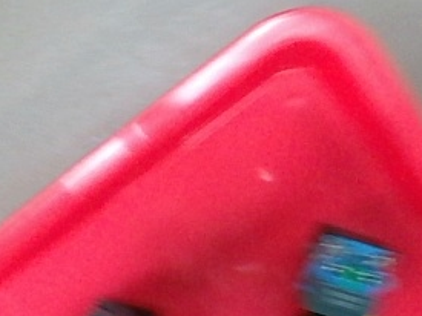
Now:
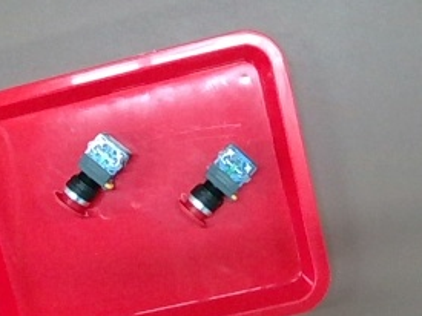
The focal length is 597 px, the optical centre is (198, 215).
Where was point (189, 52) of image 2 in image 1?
[184, 103]
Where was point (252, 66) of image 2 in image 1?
[302, 74]
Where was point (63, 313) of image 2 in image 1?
out of view
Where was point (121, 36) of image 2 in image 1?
[46, 122]
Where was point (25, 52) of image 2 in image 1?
out of view
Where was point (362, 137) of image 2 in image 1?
out of view
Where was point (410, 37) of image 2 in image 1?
out of view
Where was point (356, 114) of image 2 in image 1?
out of view
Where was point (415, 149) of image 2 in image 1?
out of view
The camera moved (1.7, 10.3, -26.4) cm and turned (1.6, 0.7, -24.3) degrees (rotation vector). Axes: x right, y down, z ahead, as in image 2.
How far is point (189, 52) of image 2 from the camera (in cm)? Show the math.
Same point in image 1: (184, 103)
Lens distortion: small
Without the rotation = (184, 103) rotated by (-1.6, -0.7, 24.3) degrees = (221, 122)
Disparity in y = 122 - 52 = 70 px
Pixels from centre = 122 - 215 = -93 px
Depth = (focal length * move down - pixels from centre * move ahead) / disparity = (597 * 10.3 - (-93) * (-26.4)) / 70 = (6149.1 - 2455.2) / 70 = 3693.9 / 70 = 52.8 cm
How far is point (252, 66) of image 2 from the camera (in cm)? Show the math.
Same point in image 1: (302, 74)
Lens distortion: small
Without the rotation = (302, 74) rotated by (-1.6, -0.7, 24.3) degrees = (339, 145)
Disparity in x = 339 - 252 = 87 px
Pixels from centre = 339 - 198 = 141 px
Depth = (focal length * move right - pixels from centre * move ahead) / disparity = (597 * 1.7 - 141 * (-26.4)) / 87 = (1014.9 - (-3722.4)) / 87 = 4737.3 / 87 = 54.5 cm
